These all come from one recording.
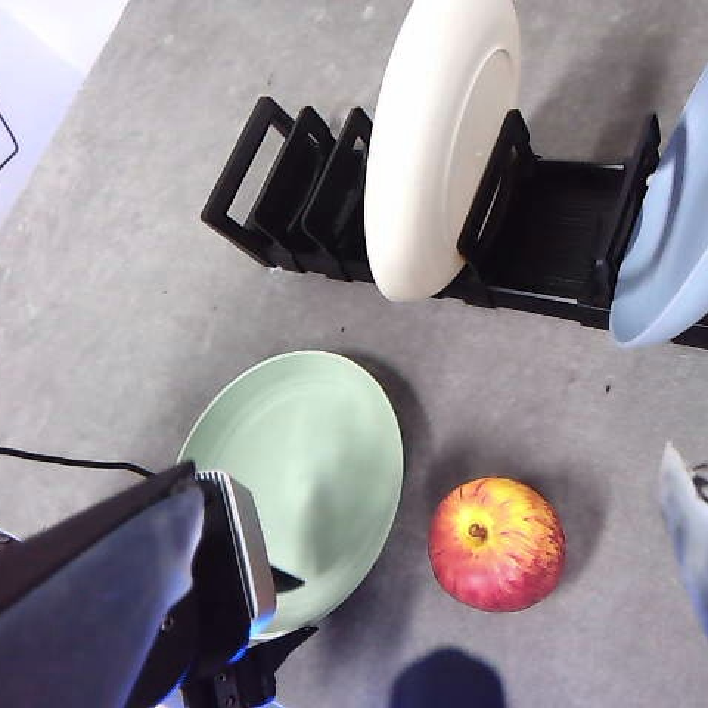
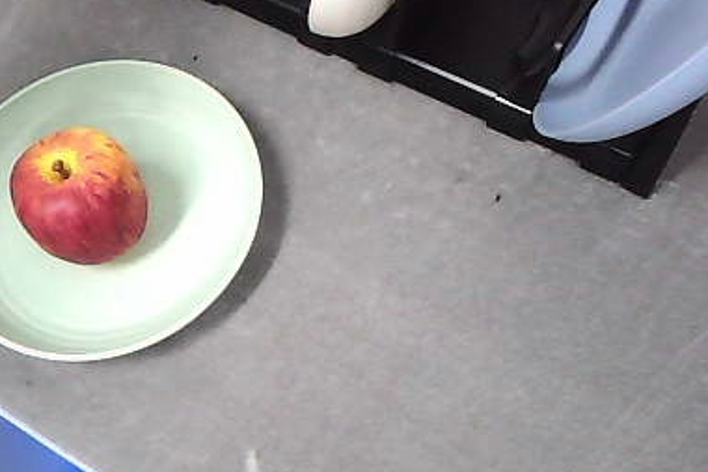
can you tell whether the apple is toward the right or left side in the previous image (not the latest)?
right

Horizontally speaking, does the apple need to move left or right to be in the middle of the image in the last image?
right

